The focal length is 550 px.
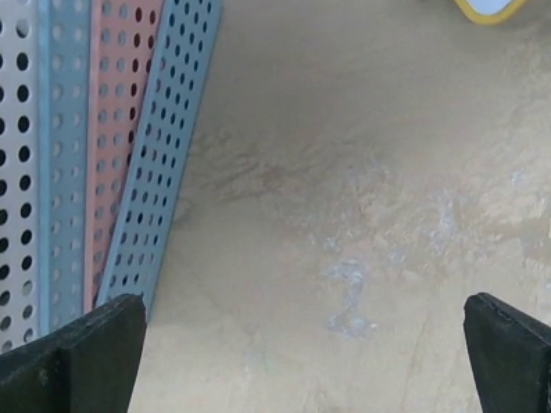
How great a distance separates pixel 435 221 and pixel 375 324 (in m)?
0.084

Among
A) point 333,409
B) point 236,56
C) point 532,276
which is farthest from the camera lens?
point 236,56

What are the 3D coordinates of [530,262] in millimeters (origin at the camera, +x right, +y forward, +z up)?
(170, 350, -37)

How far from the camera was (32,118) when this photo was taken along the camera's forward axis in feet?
0.891

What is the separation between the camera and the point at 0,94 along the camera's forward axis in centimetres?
25.6

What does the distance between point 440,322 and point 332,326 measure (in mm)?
76

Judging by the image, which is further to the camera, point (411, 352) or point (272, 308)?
point (272, 308)

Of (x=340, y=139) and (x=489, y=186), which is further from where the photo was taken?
(x=340, y=139)

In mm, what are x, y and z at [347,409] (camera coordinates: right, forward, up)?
(52, 377, -145)

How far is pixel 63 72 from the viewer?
11.22 inches

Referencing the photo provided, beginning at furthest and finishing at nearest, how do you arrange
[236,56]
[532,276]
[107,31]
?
1. [236,56]
2. [532,276]
3. [107,31]

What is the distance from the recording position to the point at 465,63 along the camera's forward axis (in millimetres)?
378

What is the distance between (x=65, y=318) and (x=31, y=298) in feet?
0.110

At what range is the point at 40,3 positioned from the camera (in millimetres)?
264

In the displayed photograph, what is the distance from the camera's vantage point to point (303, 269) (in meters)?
0.399

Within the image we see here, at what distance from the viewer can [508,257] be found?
355 mm

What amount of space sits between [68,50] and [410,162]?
226mm

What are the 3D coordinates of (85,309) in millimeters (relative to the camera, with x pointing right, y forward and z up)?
(-116, 337, -64)

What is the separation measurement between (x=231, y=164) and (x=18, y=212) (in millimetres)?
181

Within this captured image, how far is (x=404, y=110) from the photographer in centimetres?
38.8

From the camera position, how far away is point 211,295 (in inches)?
16.50

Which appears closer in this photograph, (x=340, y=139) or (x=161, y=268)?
(x=340, y=139)

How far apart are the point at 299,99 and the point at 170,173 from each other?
111 mm
